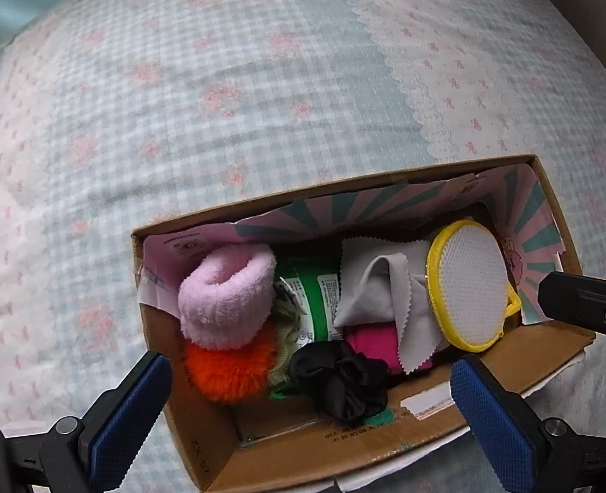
I'd like to know which is nearer the camera: point (358, 218) or point (252, 289).
a) point (358, 218)
b) point (252, 289)
b
From point (61, 329), how far is point (322, 391)?
a) 0.141 m
b) 0.268 m
c) 0.074 m
b
Camera-to-point (61, 329) range?
a) 0.265 m
b) 0.158 m
c) 0.095 m
d) 0.056 m
a
Report the depth value at point (123, 122).
a) 0.530 m
b) 0.318 m
c) 0.882 m
b
Does the camera see point (322, 391) at a greater distance than point (131, 317)?
a) Yes
b) No
b
